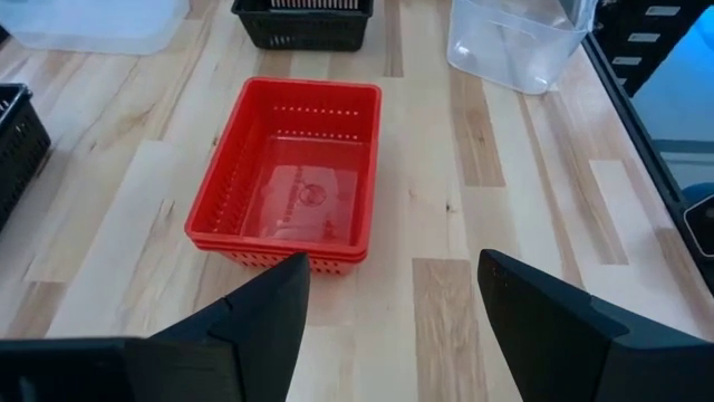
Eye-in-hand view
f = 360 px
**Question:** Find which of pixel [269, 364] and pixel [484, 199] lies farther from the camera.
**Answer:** pixel [484, 199]

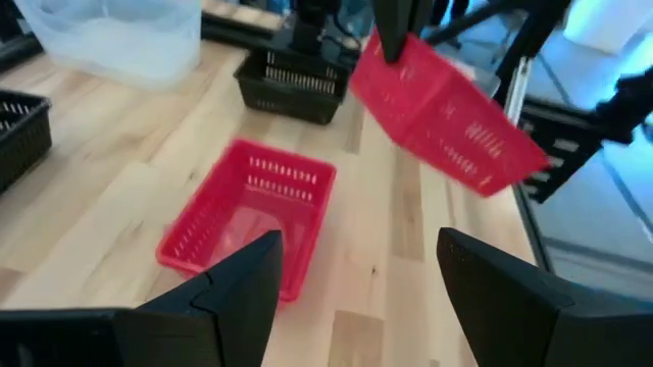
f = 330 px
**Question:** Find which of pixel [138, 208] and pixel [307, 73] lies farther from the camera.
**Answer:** pixel [307, 73]

